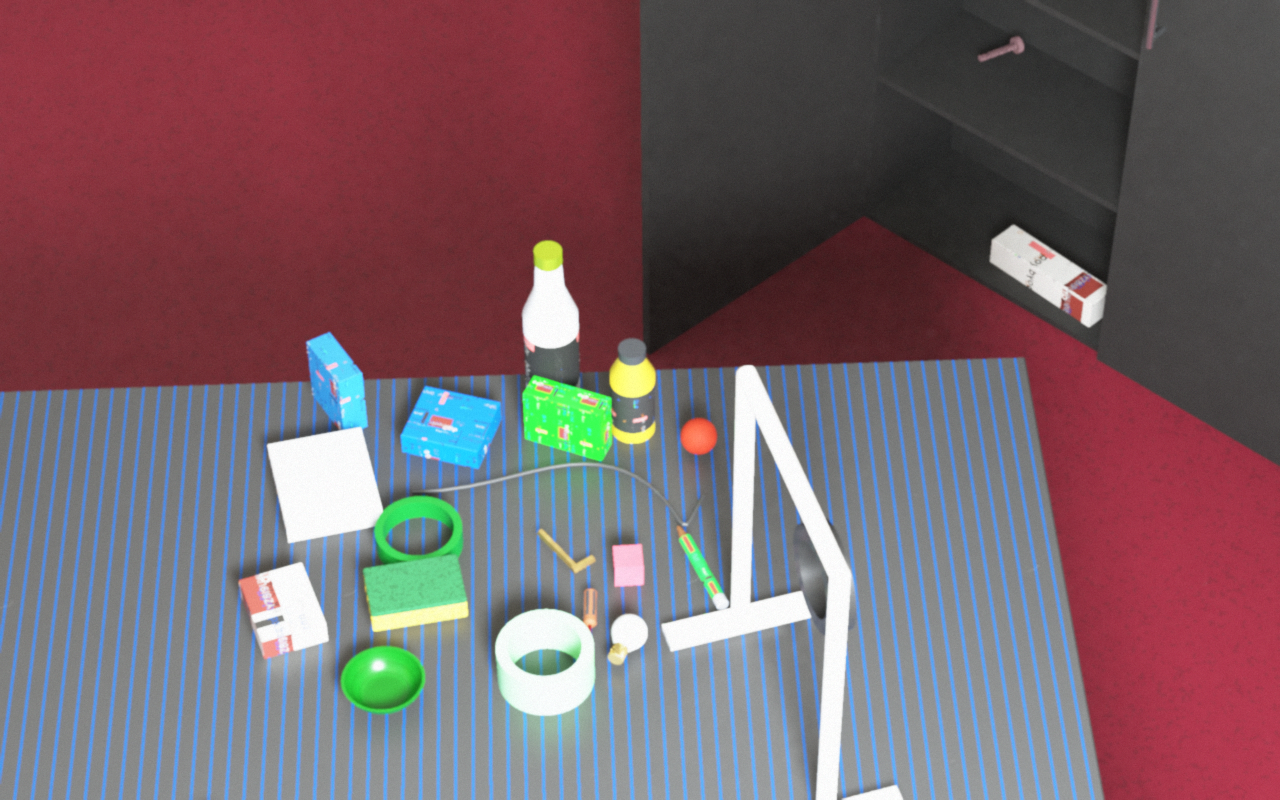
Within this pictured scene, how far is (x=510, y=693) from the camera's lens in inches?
122.31

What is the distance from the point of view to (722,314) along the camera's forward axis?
4404mm

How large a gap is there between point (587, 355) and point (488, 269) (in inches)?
9.09

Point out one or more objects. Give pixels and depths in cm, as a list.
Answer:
- bottle [551, 322]: 329.0 cm
- marker [702, 569]: 322.5 cm

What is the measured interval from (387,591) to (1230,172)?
4.461 feet

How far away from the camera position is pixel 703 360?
4339 mm

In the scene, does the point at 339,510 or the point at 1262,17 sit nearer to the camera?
the point at 339,510

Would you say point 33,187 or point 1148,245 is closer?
point 1148,245

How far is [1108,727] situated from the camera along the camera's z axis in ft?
12.73

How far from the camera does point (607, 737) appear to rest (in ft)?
10.13

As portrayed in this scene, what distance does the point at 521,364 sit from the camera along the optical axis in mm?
4336

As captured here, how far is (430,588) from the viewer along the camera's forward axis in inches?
125.53

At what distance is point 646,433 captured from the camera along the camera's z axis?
3.37m

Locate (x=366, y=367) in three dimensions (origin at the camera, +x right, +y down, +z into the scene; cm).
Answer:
(-38.8, -4.6, 433.4)

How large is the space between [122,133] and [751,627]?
1.88 m

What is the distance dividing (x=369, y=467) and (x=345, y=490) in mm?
41

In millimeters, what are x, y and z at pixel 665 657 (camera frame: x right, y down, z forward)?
(26, 266, 3160)

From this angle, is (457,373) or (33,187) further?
(33,187)
